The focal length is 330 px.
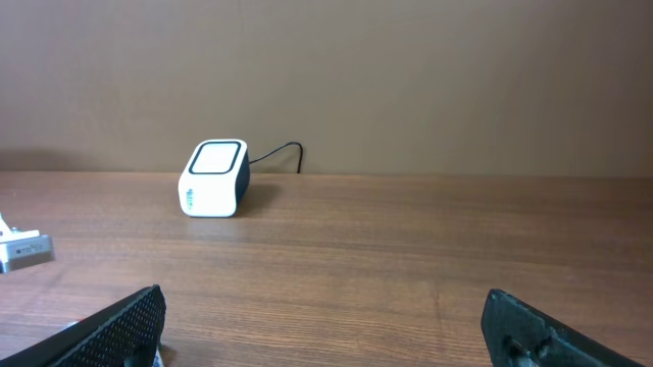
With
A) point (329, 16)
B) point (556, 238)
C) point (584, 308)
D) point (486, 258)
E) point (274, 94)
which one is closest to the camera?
point (584, 308)

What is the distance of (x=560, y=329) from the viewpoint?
68 mm

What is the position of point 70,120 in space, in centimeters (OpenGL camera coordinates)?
(-51.8, 12.6, -67.3)

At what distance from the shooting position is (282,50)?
554 mm

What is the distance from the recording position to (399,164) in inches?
24.22

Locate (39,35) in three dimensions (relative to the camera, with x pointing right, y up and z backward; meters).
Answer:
(-0.521, 0.270, -0.601)

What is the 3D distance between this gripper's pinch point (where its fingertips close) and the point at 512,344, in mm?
49

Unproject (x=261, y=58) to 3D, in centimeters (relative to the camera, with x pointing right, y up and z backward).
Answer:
(-10.6, 21.2, -56.5)

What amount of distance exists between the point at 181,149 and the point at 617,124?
0.776m

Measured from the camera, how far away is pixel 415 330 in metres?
0.305

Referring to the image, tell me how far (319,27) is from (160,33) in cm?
27.9

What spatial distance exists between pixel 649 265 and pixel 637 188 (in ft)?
0.758

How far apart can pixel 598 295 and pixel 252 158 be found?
55.1 cm

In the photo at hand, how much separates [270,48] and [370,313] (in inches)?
17.45

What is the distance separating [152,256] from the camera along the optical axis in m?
0.427

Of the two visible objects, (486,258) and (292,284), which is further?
(486,258)

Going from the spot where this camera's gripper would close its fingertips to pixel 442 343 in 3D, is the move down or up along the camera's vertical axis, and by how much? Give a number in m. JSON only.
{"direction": "down", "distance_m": 0.108}

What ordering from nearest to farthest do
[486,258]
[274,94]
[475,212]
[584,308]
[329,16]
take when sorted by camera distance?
[584,308] → [486,258] → [475,212] → [329,16] → [274,94]

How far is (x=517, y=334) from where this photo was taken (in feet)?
0.255

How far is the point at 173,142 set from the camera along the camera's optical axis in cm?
66.1

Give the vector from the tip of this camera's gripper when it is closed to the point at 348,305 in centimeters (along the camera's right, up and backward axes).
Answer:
(2.6, -9.1, -24.2)

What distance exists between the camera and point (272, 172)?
66.0 centimetres

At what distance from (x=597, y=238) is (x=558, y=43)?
29.0 centimetres

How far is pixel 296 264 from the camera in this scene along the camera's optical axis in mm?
399

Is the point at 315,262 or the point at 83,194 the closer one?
the point at 315,262

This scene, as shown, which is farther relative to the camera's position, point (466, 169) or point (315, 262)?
point (466, 169)

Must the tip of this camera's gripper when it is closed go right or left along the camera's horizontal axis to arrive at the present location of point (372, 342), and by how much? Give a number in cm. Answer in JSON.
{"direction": "right", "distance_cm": 4.5}
